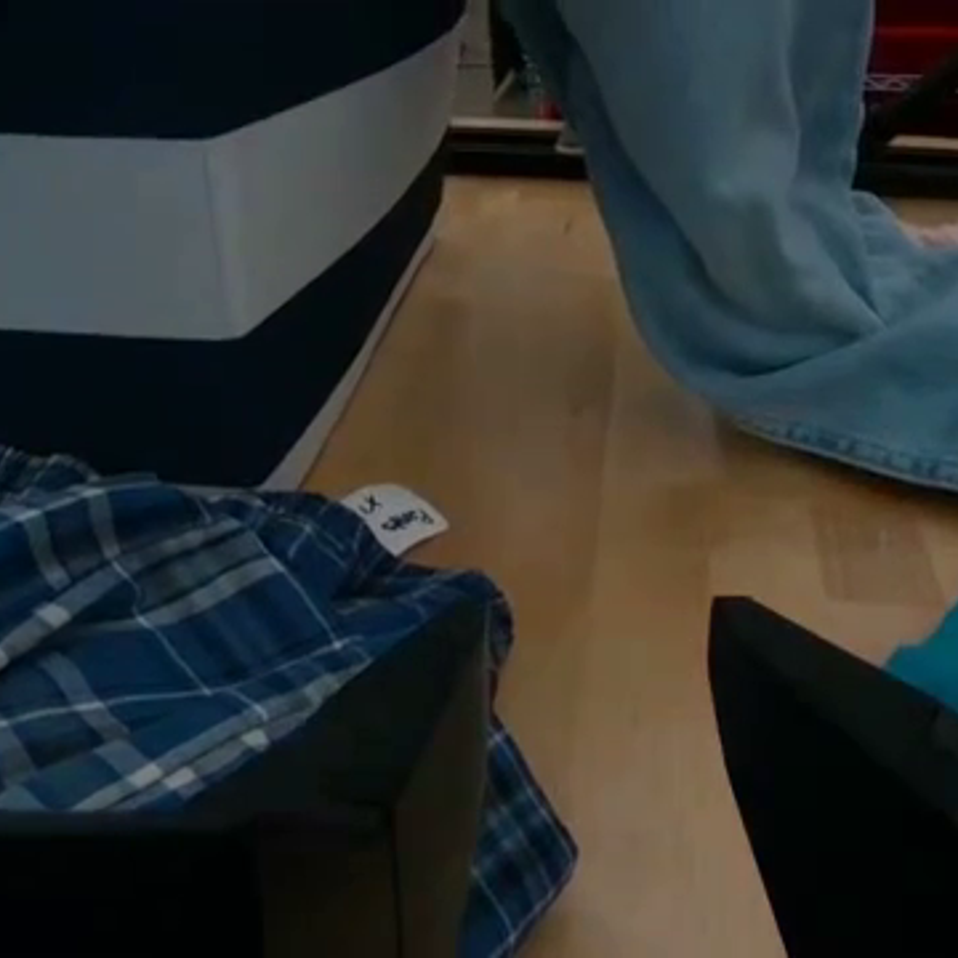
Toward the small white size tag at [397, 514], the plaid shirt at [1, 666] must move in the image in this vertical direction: up.
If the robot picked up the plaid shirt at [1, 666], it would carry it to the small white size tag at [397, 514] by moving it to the right in the frame.
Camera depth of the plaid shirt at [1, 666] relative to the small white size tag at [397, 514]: closer.
